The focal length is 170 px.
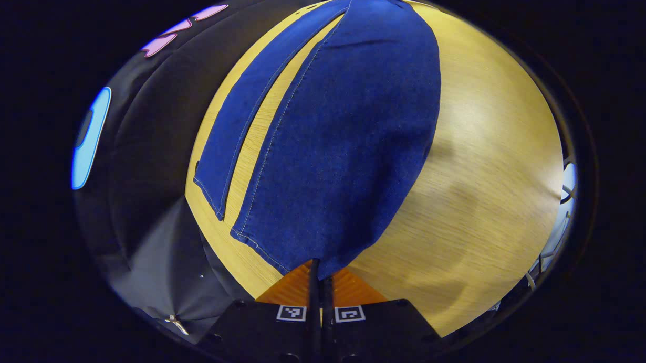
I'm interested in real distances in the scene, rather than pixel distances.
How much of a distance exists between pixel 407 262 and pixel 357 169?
98mm

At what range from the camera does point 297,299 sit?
70mm

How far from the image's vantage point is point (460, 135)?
0.093 metres

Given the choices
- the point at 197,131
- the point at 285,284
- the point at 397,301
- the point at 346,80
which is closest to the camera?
the point at 397,301

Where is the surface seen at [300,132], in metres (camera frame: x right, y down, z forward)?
(-0.024, -0.060, 0.173)

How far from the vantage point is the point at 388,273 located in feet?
0.378

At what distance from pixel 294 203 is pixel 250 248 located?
0.127 m

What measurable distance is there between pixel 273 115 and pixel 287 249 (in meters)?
0.201

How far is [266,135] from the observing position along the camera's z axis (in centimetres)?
20.7

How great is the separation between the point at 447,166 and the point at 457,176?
12mm

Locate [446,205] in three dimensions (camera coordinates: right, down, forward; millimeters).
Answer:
(90, 19, 98)

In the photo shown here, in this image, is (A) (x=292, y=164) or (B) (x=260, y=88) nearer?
(A) (x=292, y=164)

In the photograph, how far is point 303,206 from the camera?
0.163 meters

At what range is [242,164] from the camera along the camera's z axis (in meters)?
0.245

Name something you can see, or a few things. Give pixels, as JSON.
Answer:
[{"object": "pale wooden table", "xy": [487, 168]}]

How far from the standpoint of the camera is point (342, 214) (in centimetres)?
13.9

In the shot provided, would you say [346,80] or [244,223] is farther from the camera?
[244,223]

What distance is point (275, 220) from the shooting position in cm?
18.3
